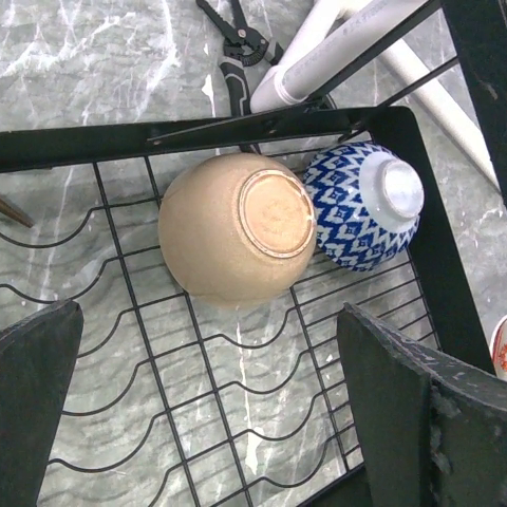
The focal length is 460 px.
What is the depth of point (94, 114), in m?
0.337
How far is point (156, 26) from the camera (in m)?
0.378
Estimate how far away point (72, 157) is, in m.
0.289
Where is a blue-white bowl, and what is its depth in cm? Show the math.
Pixel: (362, 184)
Opposite edges: (354, 142), (379, 263)
Span in pixels = √((379 − 354)² + (263 − 142)²) = 124 px
Actual span ≈ 10.3 cm
Distance from the camera = focal length × actual span / span in pixels = 460 × 10.3 / 124 = 38.2 cm
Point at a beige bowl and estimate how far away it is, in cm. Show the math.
Pixel: (238, 208)
Opposite edges: (158, 230), (314, 230)
Span in pixels = 314 − 158 = 156 px
Actual span ≈ 10.3 cm
Distance from the camera = focal length × actual span / span in pixels = 460 × 10.3 / 156 = 30.4 cm
